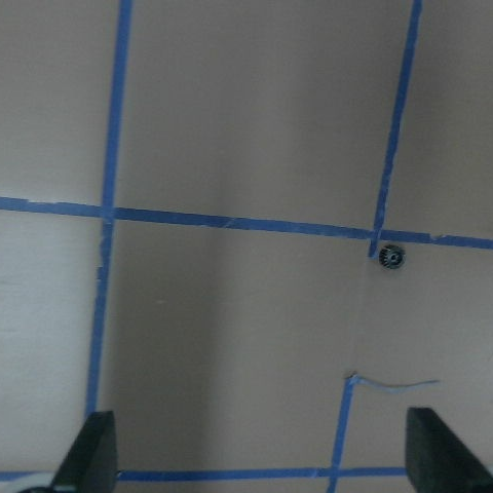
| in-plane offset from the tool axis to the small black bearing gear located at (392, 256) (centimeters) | right by 15 and up by 2 |
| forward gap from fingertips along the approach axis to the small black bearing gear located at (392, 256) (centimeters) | 29 |
